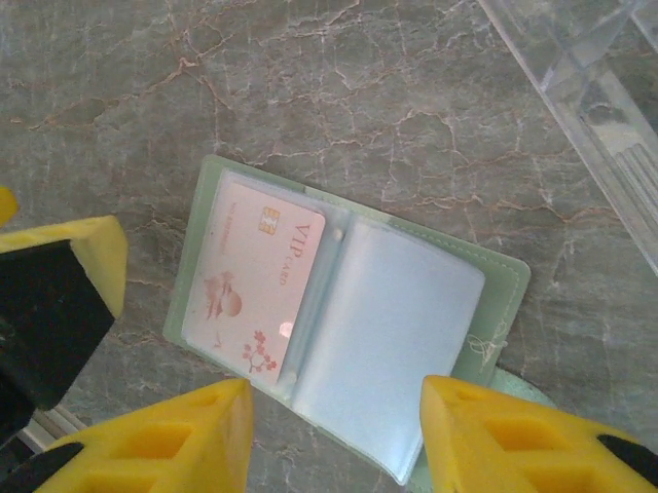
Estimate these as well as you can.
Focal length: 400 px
1. The wallet width? (in millimeters) Answer in JSON.
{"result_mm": 101}
2. how long the pale pink VIP card in real life
(in millimeters) Answer in JSON.
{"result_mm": 87}
3. Can you measure the pale pink VIP card near (259, 251) to the wallet near (330, 300)? (in millimeters) Answer in JSON.
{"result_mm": 42}
